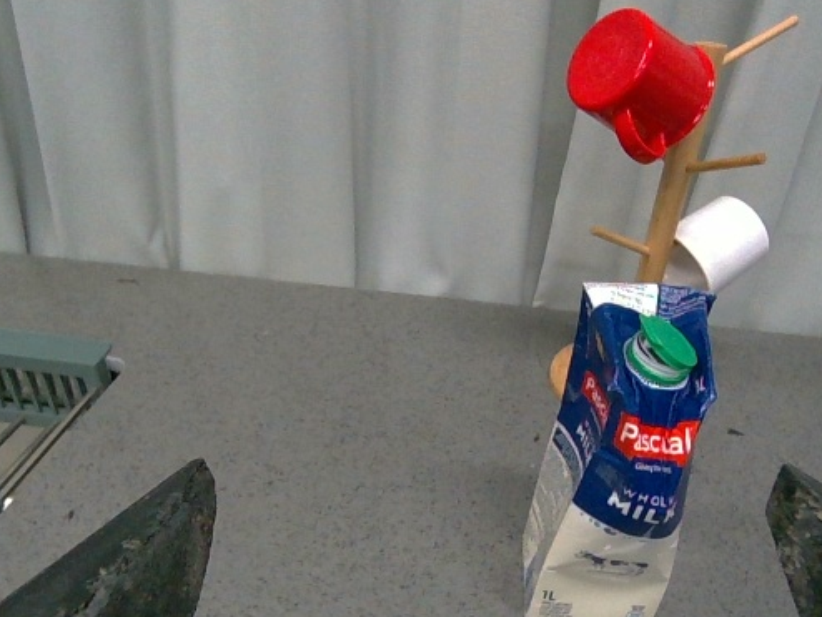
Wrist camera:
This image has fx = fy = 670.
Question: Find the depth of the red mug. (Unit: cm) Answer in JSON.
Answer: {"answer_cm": 40.1}

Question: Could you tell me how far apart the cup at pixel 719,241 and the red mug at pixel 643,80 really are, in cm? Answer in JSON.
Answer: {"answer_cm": 16.8}

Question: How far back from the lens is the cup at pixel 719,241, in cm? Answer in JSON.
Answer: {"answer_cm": 51.5}

